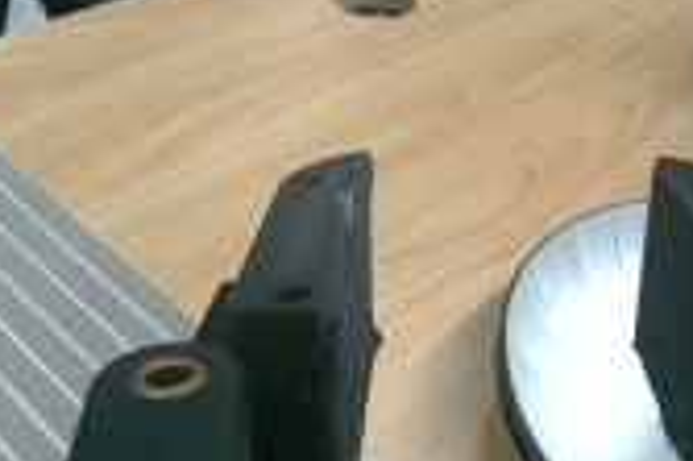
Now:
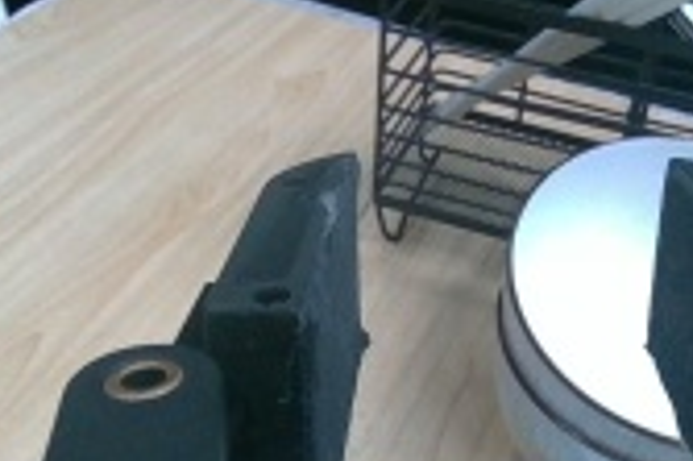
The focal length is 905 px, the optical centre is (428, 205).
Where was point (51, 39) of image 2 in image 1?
out of view
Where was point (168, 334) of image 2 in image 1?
[555, 116]
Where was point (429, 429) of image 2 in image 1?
out of view
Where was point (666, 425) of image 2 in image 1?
out of view
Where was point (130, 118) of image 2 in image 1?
out of view
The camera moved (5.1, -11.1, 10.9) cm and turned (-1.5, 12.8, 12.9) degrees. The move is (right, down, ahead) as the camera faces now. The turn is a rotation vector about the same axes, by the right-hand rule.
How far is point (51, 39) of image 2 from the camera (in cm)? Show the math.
Match in image 1: out of view, so can't triangulate
Estimated depth ~ 52.3 cm
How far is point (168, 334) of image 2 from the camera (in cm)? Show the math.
Match in image 1: (555, 116)
Lens distortion: small
Without the rotation = (555, 116) rotated by (1.5, -12.8, -12.9) degrees = (328, 89)
Parallax in y = 89 - 334 = -245 px
Pixels from centre = 89 - 205 = -116 px
Depth = (focal length * move down - pixels from centre * move ahead) / parallax = (905 * (-11.1) - (-116) * 10.9) / (-245) = (-10045.5 - (-1264.4)) / (-245) = -8781.1 / (-245) = 35.8 cm
